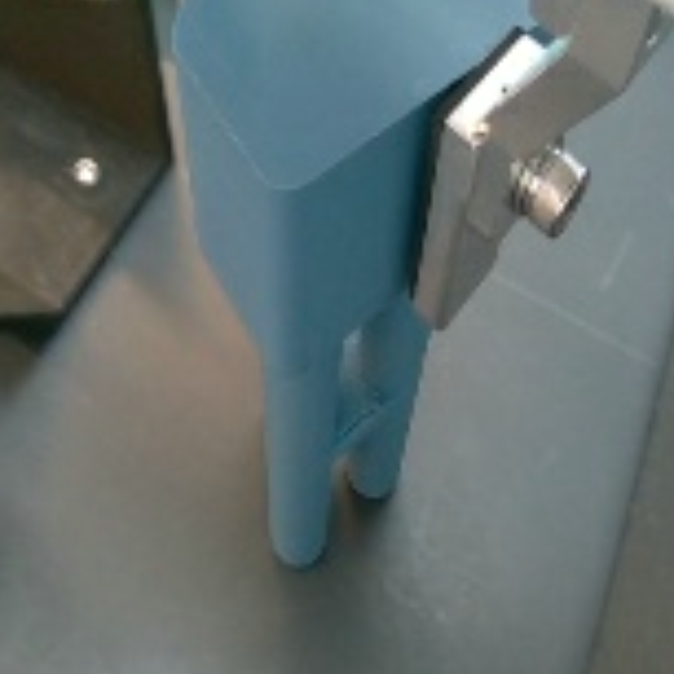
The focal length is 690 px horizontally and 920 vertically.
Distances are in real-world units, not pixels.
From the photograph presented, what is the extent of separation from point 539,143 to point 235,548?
15.7 cm

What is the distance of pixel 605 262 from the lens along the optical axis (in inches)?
11.31

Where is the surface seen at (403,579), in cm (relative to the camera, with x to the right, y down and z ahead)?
(2.1, 5.9, 22.9)

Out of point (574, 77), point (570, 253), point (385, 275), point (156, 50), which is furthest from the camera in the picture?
point (570, 253)

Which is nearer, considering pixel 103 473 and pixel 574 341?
pixel 103 473

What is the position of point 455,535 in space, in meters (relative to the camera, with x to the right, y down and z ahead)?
(0.040, 0.050, 0.236)

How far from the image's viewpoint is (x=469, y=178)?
0.116 m

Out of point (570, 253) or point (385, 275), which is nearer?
point (385, 275)

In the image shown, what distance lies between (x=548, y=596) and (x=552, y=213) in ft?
0.464

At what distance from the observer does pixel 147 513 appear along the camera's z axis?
0.768 ft

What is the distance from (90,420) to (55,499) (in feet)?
0.080

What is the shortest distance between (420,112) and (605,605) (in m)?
0.161

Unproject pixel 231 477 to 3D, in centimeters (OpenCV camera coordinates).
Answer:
(-3.7, 3.7, 24.1)

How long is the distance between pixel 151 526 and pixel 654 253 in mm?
215

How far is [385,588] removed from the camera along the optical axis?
0.228m

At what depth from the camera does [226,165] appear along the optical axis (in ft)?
0.403

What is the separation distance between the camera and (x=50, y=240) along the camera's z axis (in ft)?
0.891

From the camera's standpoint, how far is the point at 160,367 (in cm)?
25.7

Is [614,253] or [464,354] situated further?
[614,253]

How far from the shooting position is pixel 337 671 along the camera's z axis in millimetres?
216

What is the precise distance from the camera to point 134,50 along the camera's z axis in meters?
0.258

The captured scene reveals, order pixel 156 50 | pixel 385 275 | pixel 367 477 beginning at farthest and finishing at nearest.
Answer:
1. pixel 156 50
2. pixel 367 477
3. pixel 385 275

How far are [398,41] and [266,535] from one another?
146mm
